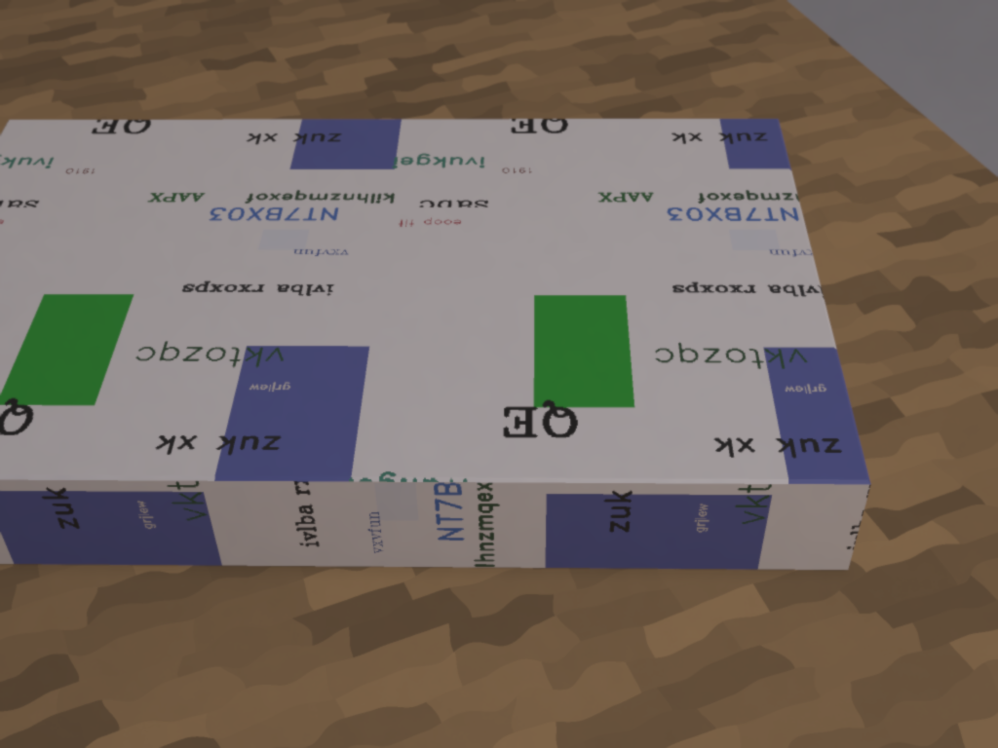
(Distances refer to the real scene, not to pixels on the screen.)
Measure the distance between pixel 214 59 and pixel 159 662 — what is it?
283 mm

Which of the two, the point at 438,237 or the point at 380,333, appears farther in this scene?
the point at 438,237

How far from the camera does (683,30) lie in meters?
0.52

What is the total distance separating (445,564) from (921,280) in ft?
0.60

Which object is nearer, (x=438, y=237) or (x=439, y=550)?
(x=439, y=550)

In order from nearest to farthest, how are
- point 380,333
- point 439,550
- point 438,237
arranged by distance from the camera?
point 439,550, point 380,333, point 438,237

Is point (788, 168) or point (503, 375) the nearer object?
point (503, 375)

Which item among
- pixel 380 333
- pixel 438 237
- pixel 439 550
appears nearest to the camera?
pixel 439 550

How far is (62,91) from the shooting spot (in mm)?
496

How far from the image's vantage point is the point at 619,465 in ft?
1.00

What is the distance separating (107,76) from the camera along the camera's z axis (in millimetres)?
503

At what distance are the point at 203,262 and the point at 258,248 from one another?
1.6cm

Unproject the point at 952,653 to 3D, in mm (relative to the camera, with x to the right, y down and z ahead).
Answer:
(106, 65, 304)

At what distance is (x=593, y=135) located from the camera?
40.7cm

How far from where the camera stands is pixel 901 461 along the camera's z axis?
349mm

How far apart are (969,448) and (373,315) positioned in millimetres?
165

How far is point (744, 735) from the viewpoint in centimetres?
28.9

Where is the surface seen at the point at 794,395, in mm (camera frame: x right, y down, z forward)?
(73, 5, 320)

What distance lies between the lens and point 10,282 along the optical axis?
1.173 feet

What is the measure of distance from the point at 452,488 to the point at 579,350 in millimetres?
55

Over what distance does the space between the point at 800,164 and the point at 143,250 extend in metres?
0.23

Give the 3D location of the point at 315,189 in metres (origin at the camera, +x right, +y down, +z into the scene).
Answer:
(-0.055, -0.055, 0.388)

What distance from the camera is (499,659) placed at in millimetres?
304
